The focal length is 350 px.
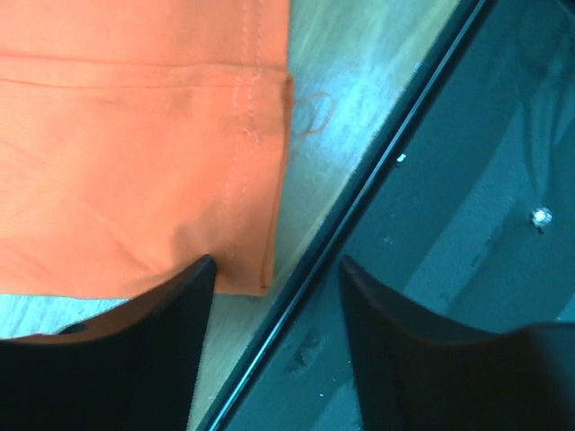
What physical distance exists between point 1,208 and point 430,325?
0.160 metres

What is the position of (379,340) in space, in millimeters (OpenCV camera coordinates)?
(21, 28, 81)

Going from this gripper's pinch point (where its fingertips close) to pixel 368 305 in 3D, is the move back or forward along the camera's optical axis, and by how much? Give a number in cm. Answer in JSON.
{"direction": "back", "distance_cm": 5.6}

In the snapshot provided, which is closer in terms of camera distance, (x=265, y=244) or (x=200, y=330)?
(x=200, y=330)

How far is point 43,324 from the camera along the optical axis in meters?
0.149

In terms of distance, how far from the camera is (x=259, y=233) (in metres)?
0.154

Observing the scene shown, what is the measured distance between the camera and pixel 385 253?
164 millimetres

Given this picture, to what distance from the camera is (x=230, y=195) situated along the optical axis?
0.149m

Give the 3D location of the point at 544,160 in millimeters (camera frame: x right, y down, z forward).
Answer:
(121, -28, 165)

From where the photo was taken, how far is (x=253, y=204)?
0.497 feet

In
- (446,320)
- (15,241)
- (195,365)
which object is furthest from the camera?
(15,241)

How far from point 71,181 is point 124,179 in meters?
0.021

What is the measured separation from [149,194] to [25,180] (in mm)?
47

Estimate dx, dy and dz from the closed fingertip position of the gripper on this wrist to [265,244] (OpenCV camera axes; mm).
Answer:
(-4, -8, 6)

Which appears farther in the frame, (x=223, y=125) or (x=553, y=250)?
(x=553, y=250)

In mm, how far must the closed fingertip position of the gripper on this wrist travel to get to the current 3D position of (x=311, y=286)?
25

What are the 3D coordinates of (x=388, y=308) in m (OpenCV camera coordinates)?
(0.025, 0.023, 0.090)

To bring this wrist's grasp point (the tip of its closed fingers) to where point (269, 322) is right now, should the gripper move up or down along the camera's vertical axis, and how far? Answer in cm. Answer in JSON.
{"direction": "down", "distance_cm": 3.0}

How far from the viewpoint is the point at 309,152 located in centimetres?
15.1

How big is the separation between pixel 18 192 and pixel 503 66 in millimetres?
211

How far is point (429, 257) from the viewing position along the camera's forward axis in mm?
167

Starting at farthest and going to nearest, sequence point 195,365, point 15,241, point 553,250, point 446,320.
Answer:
point 553,250, point 15,241, point 195,365, point 446,320

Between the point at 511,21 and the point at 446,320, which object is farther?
the point at 511,21

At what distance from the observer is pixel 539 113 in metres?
0.161

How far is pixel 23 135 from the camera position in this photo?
0.440 ft

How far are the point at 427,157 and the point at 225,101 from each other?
0.300 ft

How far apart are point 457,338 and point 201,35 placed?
0.135 meters
